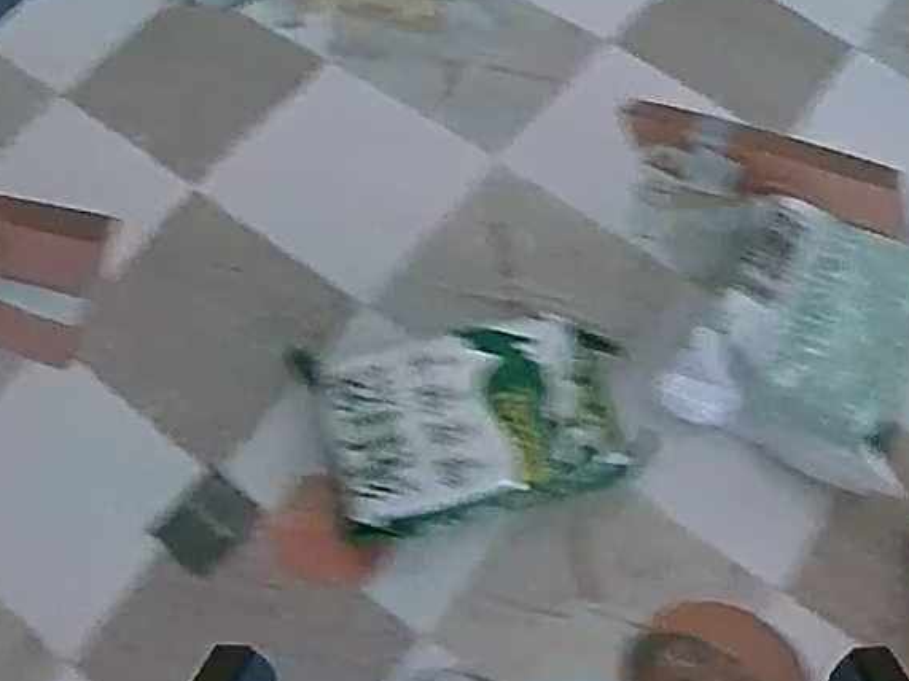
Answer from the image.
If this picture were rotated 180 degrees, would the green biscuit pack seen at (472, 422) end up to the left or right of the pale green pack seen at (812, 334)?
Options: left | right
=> right
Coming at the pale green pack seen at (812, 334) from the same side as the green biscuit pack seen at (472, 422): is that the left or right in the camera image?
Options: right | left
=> left
